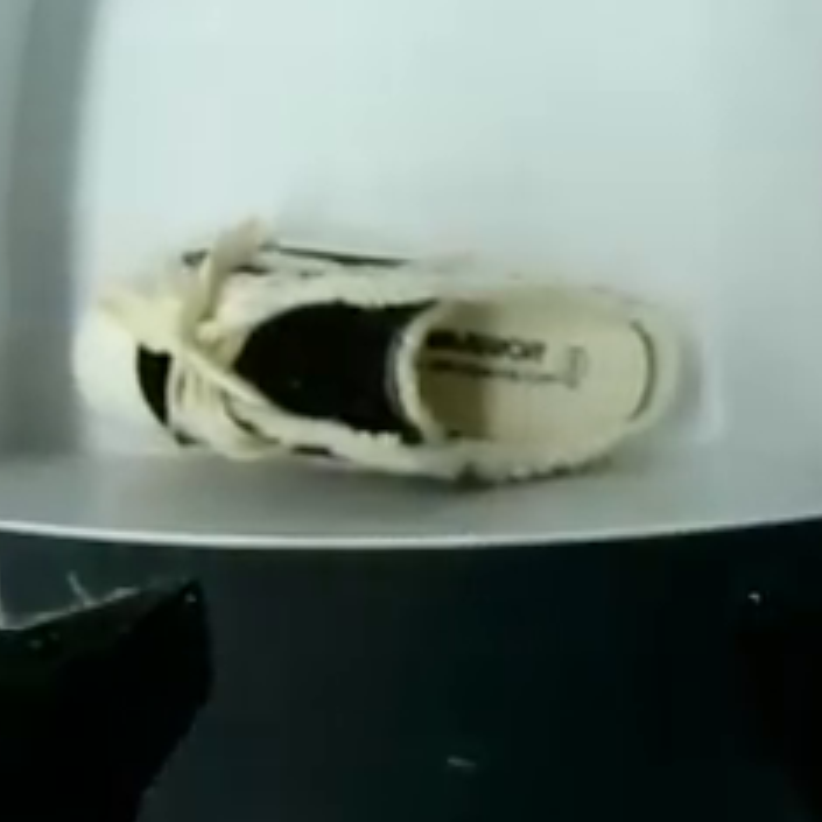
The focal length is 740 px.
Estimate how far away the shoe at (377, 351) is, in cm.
26.2
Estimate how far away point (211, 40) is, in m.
0.341
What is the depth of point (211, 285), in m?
0.269
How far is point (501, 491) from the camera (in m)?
0.266
